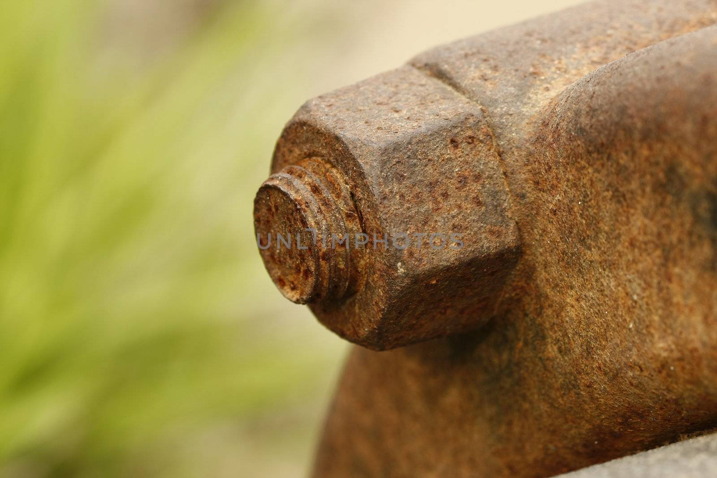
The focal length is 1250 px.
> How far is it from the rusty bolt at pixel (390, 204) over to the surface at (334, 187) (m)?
Approx. 0.009 meters.
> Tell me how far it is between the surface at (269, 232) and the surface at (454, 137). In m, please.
Approx. 0.027 meters.
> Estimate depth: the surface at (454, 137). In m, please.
Approx. 0.151 meters.
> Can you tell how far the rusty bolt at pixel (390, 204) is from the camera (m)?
Approx. 0.147 meters.
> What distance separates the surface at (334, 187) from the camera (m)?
Approx. 0.152 meters.
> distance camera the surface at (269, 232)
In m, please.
Approx. 0.160 meters.
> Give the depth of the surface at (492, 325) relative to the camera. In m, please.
Approx. 0.165 meters.
